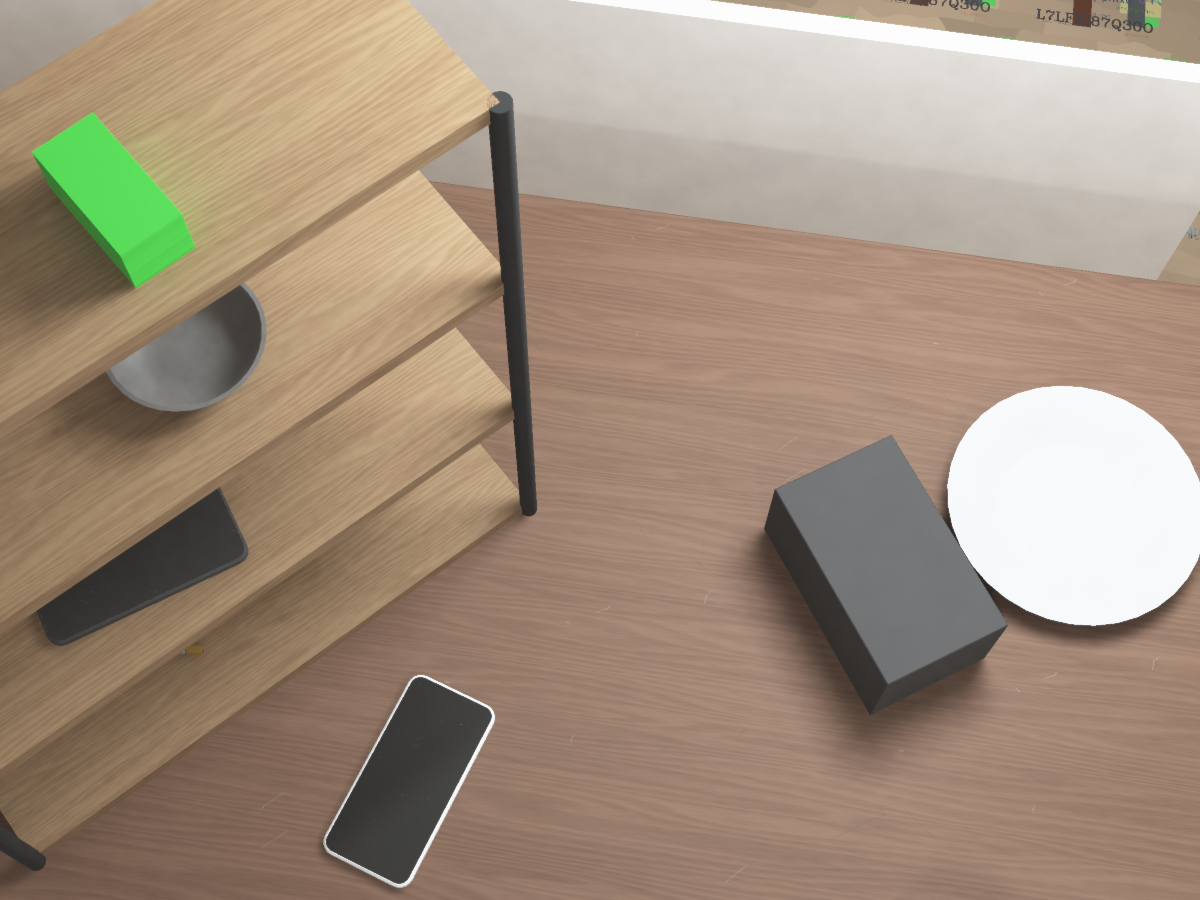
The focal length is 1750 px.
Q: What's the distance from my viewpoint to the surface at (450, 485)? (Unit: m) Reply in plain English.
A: The depth of the surface at (450, 485) is 1.50m.
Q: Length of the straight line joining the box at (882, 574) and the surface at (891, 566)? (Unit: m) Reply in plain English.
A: The actual distance between the box at (882, 574) and the surface at (891, 566) is close to 0.01m.
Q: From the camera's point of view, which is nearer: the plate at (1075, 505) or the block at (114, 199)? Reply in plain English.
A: Comparing the plate at (1075, 505) with the block at (114, 199), the nearer to the camera is the block.
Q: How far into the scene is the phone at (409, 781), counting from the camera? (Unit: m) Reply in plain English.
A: Looking through the camera, the phone at (409, 781) is about 1.40m away.
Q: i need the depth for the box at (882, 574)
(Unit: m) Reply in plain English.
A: As far as I can tell, the box at (882, 574) is 1.39m from the camera.
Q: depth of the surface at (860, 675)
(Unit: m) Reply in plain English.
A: The surface at (860, 675) lies at roughly 1.41m from the camera.
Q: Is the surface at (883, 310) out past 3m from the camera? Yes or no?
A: No
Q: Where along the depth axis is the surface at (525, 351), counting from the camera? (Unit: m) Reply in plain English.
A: Measured from the camera, the surface at (525, 351) is 1.22m away.
